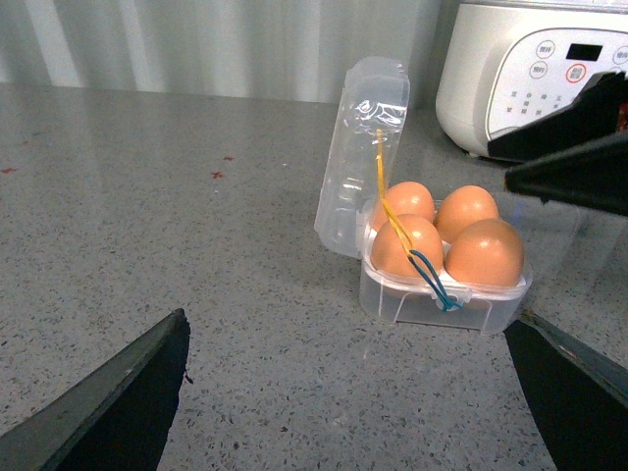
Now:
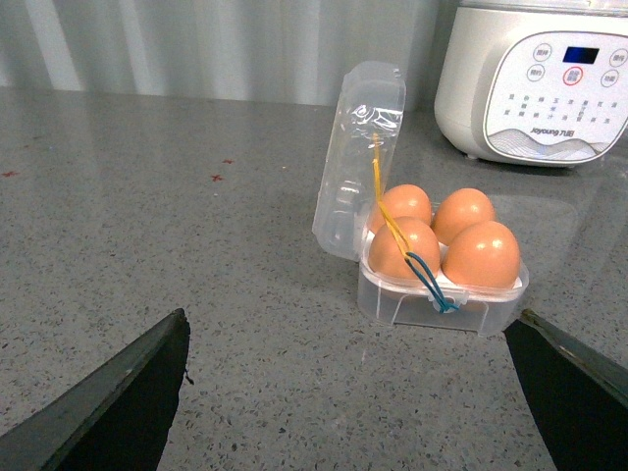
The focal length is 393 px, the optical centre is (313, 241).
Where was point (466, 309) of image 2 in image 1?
[469, 307]
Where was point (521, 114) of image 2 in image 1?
[523, 111]
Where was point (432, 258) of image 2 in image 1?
[435, 256]
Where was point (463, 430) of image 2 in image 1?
[467, 429]
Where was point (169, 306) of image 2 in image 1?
[169, 304]
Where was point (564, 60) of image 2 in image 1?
[567, 57]
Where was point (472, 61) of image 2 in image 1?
[474, 58]
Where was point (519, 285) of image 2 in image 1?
[523, 283]
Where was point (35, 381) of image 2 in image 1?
[35, 379]
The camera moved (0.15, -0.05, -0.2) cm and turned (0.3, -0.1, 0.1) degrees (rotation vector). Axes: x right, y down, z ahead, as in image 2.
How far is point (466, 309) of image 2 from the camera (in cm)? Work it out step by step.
Same point in image 1: (469, 307)
Lens distortion: small
Without the rotation = (469, 307) rotated by (-0.3, 0.1, -0.1) degrees = (470, 309)
Shift in x = 470 − 466 = 4 px, too small to triangulate
Estimated depth ≈ 22.1 cm
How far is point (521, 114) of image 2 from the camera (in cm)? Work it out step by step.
Same point in image 1: (523, 111)
Lens distortion: small
Without the rotation = (523, 111) rotated by (-0.3, 0.1, -0.1) degrees = (523, 113)
Shift in x = 523 − 521 = 2 px, too small to triangulate
Estimated depth ≈ 41.4 cm
